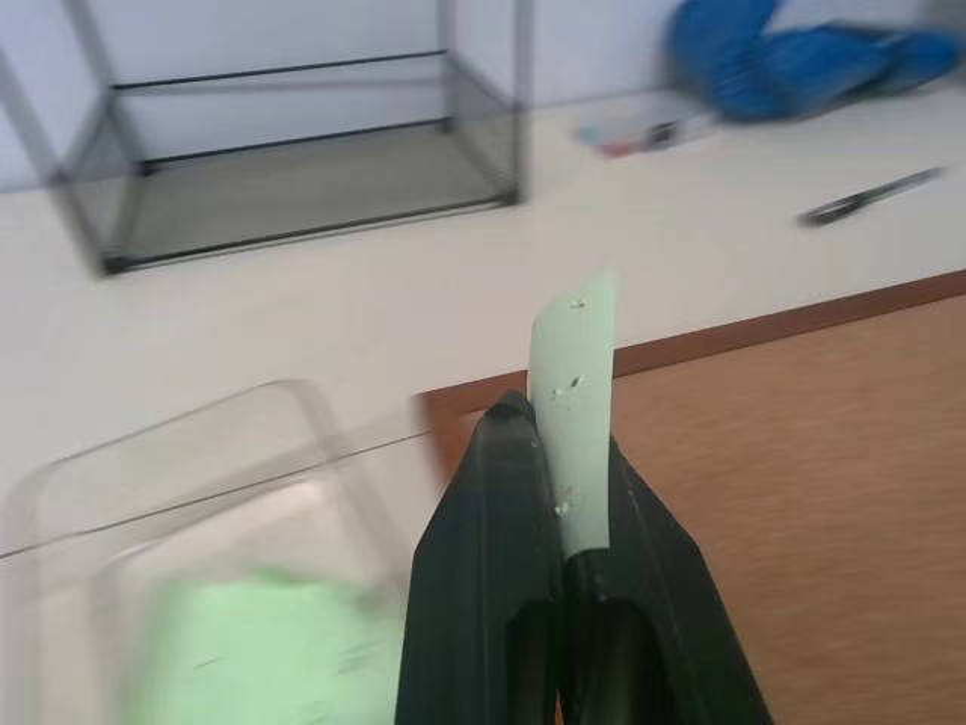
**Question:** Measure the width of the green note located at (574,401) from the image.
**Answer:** 0.4 inches

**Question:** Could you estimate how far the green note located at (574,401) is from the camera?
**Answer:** 3.2 inches

